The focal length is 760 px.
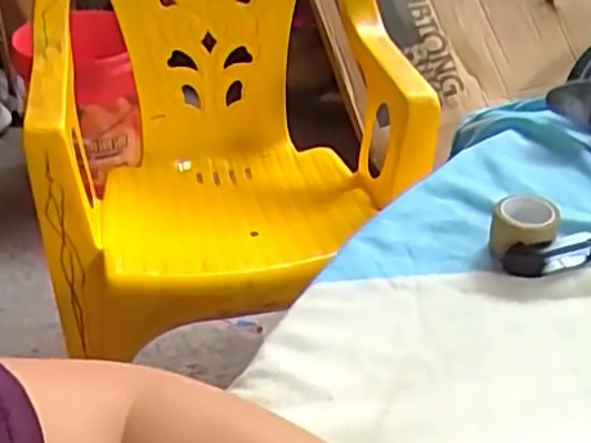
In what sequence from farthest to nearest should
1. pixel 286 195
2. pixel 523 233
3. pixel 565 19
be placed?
pixel 565 19, pixel 286 195, pixel 523 233

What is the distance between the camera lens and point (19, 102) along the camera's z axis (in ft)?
7.672

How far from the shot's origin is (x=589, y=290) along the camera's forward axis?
393mm

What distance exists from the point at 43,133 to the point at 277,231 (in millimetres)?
443

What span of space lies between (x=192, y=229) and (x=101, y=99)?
0.676m

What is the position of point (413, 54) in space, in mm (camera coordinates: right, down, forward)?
(311, -437, 1991)

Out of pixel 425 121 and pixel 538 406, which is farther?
pixel 425 121

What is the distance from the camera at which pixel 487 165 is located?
51.0cm

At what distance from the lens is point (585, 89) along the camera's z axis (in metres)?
0.515

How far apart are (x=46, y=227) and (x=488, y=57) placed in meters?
1.340

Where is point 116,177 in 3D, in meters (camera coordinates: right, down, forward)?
(-0.311, -0.077, 1.331)

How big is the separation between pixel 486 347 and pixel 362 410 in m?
0.071

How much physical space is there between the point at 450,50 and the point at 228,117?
0.744 metres

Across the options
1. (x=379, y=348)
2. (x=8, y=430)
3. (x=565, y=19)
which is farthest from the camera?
(x=565, y=19)

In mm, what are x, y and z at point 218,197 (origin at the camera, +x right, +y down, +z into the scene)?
(-133, -41, 1320)

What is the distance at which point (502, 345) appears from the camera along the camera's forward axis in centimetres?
36.0

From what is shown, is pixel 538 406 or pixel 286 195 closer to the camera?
pixel 538 406

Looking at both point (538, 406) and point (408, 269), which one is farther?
point (408, 269)

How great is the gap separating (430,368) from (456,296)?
58 millimetres

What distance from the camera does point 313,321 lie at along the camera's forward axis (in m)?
0.381

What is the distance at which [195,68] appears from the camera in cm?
140.8

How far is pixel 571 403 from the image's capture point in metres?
0.334

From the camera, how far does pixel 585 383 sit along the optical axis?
34.3 centimetres
